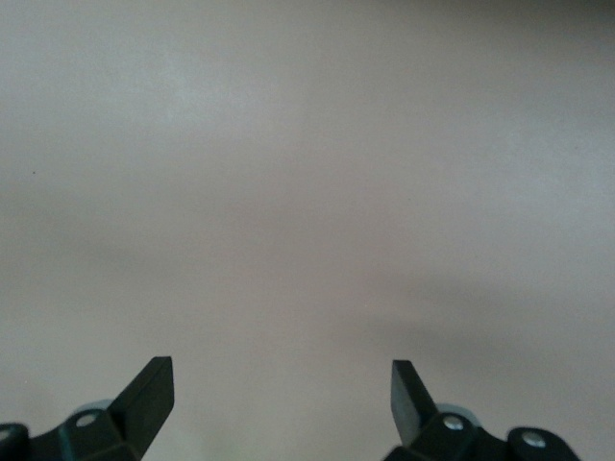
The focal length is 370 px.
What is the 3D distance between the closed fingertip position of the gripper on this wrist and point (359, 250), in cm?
39.3

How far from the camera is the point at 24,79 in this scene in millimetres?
533

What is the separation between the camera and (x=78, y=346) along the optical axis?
60.1 centimetres

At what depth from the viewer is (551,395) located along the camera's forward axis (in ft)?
1.856

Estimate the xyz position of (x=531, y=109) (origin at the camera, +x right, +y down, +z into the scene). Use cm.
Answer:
(30.1, -16.7, 50.0)

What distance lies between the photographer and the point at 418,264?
54.5 centimetres

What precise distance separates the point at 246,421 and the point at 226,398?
52 mm

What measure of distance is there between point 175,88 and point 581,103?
0.557m

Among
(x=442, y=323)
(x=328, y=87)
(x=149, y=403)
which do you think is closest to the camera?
(x=149, y=403)

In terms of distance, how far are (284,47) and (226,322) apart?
1.347 feet

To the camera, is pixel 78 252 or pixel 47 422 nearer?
pixel 78 252

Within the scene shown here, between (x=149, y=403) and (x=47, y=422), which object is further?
(x=47, y=422)

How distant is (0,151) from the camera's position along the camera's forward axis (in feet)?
1.812

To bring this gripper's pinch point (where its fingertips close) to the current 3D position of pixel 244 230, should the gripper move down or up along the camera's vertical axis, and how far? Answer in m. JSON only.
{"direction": "up", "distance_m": 0.063}

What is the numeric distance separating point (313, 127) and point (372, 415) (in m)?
0.455

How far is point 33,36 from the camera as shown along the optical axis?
1.716 feet

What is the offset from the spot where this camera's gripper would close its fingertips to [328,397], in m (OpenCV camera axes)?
(0.040, 0.203, 0.425)

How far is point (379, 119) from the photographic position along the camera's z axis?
514mm

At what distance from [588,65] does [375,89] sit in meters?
0.280

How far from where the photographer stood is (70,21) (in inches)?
20.34

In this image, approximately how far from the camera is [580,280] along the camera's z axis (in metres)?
0.534

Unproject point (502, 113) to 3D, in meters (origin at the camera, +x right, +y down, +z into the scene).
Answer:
(0.262, -0.161, 0.503)

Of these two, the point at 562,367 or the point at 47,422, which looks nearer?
the point at 562,367

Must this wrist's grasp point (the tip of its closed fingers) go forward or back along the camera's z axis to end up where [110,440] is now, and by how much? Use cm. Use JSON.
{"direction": "back", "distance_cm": 6.3}

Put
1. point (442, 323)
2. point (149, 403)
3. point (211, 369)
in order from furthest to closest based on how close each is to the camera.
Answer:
point (211, 369) → point (442, 323) → point (149, 403)

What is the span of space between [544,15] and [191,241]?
1.876 feet

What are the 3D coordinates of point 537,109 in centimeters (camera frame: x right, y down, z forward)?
(30.9, -16.6, 49.9)
